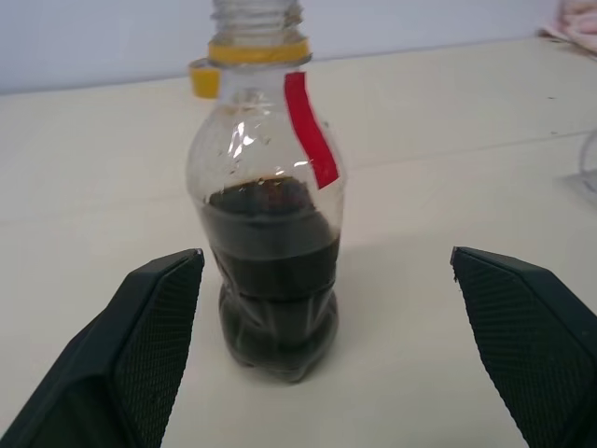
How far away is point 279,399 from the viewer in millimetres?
159

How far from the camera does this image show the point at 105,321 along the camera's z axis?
65mm

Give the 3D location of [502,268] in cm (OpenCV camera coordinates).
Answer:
(4.5, 0.9, 8.0)

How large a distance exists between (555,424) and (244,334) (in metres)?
0.131

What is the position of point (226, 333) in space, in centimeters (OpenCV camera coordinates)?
(-3.5, 5.2, 18.1)

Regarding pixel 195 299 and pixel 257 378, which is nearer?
pixel 195 299

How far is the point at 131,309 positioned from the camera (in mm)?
67

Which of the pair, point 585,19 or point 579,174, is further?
point 585,19

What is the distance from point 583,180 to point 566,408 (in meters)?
0.288

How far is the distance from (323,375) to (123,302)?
12.0 centimetres

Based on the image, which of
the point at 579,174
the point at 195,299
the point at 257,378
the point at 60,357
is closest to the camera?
the point at 60,357

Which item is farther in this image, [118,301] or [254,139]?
[254,139]

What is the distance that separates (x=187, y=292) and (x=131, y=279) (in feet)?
0.052

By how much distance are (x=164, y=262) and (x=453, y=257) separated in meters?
0.077

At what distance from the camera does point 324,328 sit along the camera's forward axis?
18.3 cm

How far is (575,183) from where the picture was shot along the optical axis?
278mm

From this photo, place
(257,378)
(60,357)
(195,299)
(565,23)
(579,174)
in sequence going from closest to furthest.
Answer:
(60,357) < (195,299) < (257,378) < (579,174) < (565,23)

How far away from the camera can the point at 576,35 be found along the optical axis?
626mm

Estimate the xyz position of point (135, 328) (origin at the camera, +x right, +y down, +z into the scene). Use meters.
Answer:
(-0.028, 0.017, 0.064)

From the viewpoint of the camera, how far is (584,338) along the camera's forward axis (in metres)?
0.061

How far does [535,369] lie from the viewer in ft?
0.231

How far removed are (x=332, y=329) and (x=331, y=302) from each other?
0.014 meters

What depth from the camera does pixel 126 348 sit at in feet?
0.199
